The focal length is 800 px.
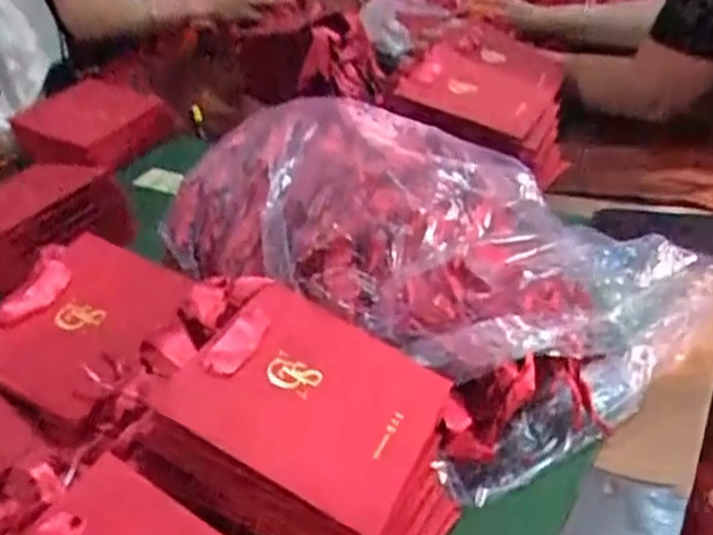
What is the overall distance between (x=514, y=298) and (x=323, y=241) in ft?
0.456

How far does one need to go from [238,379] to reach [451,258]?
0.169 meters

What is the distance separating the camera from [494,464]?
0.555m

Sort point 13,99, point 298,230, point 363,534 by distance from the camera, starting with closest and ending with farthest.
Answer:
point 363,534 → point 298,230 → point 13,99

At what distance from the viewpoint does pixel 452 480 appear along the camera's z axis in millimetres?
530

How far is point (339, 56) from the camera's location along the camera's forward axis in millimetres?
1178

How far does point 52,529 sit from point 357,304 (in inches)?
9.33

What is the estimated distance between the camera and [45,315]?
0.589 m

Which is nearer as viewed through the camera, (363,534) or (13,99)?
(363,534)

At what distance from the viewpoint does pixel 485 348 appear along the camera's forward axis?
53.1 cm

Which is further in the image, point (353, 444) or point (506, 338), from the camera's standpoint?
point (506, 338)

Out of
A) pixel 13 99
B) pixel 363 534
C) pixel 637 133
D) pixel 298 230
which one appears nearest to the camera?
pixel 363 534

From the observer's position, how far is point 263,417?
458mm

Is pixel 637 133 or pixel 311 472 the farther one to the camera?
pixel 637 133

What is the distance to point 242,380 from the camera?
1.523 ft

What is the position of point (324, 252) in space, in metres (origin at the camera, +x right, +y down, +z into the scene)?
(-0.022, -0.011, 0.570)

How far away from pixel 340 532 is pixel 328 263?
0.206 metres

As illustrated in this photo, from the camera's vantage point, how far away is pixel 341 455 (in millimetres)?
455

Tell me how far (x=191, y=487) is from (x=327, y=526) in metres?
0.079

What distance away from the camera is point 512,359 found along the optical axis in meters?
0.527

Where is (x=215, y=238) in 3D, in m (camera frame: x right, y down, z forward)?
(-0.118, -0.024, 0.686)

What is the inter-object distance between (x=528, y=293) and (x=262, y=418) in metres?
0.199

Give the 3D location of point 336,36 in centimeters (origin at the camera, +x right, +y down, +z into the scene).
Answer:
(-3.0, -34.0, 118.9)
